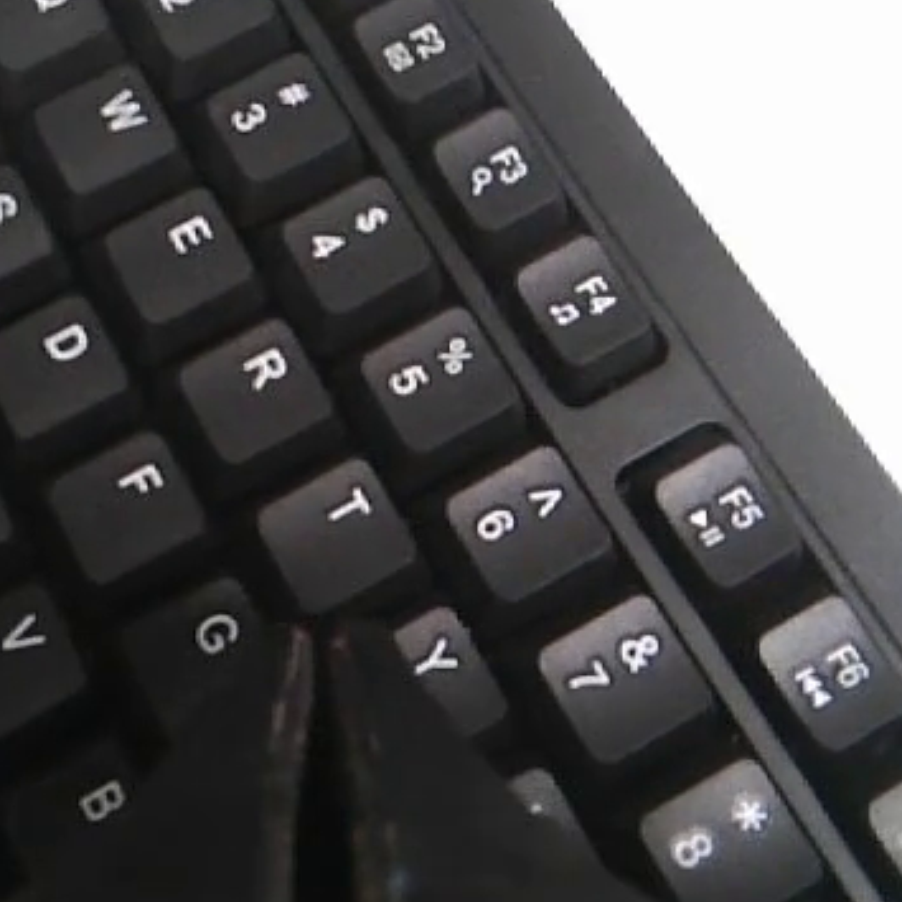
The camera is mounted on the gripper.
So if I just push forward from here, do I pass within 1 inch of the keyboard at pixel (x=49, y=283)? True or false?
false
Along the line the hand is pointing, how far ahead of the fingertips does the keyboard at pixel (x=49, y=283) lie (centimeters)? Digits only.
4.5
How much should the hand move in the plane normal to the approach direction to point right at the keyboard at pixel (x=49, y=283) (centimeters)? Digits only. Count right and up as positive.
[-3.0, 3.8]
